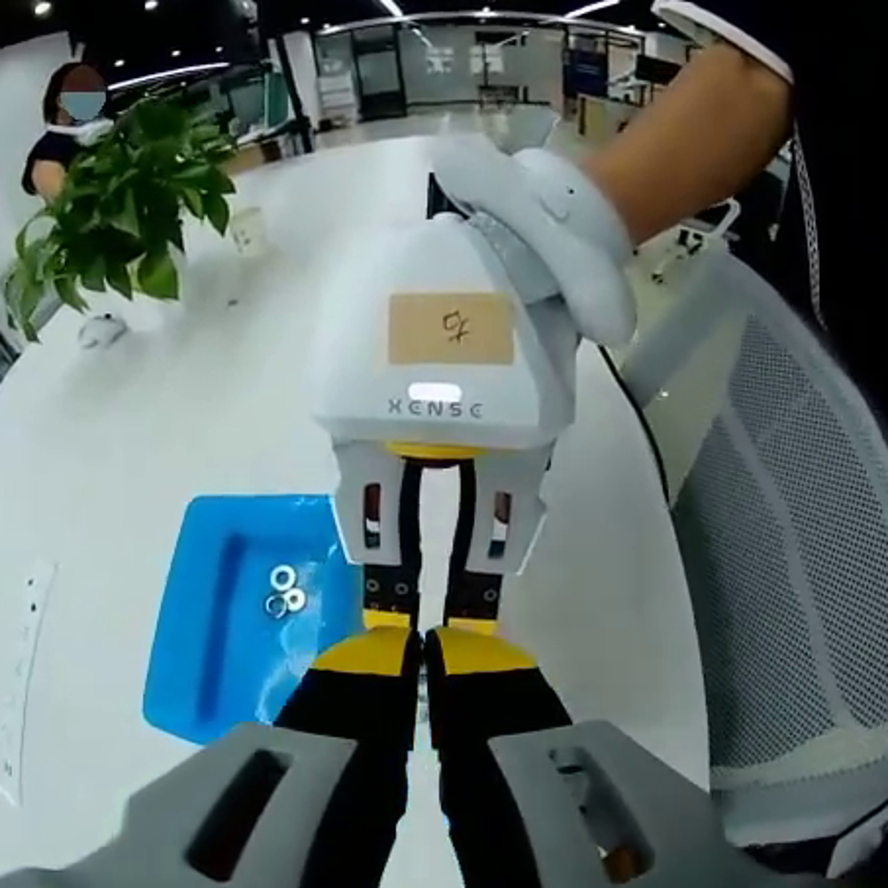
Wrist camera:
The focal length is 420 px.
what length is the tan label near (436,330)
~0.026 m
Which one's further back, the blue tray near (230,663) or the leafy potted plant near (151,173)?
the leafy potted plant
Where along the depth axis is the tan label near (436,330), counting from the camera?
~0.084 m
